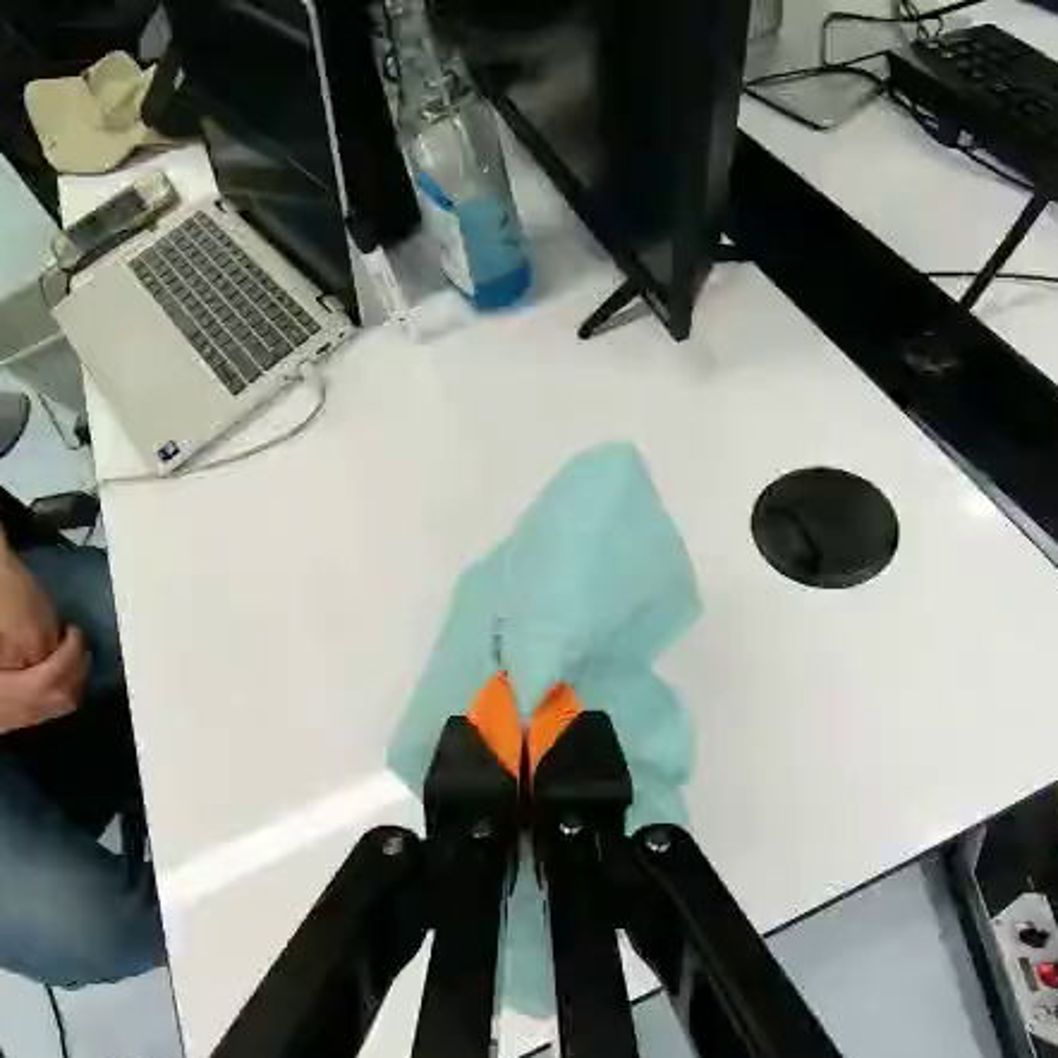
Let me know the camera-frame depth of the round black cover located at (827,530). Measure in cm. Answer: It's 38.3 centimeters away.
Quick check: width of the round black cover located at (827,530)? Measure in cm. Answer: My estimate is 9.4 centimeters.
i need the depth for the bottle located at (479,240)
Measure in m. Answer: Close to 0.448 meters.
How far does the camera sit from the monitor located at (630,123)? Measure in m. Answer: 0.339 meters or so.
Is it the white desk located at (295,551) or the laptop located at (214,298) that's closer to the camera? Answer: It looks like the white desk is nearer.
